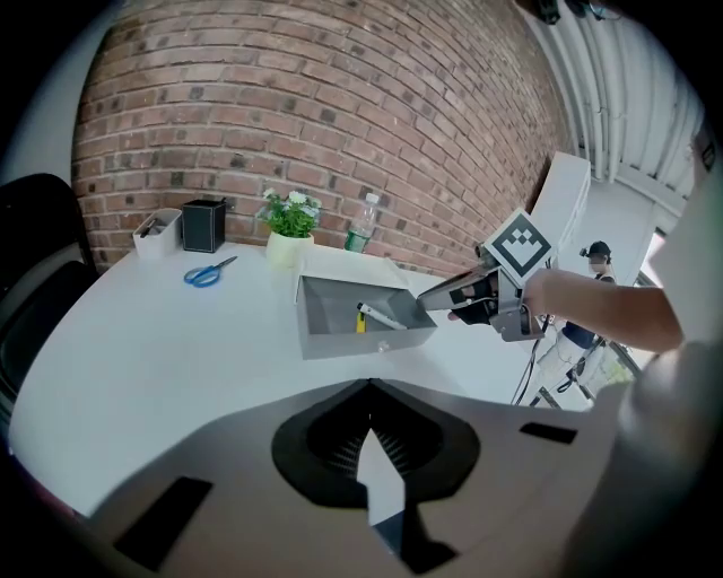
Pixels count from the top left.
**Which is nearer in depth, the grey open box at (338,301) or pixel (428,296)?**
Pixel (428,296)

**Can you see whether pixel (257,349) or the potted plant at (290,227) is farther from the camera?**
The potted plant at (290,227)

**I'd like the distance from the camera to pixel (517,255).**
About 14.7 cm

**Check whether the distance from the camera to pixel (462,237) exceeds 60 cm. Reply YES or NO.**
YES

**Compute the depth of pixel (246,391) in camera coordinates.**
About 15.8 cm

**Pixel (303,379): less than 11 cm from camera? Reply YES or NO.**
NO

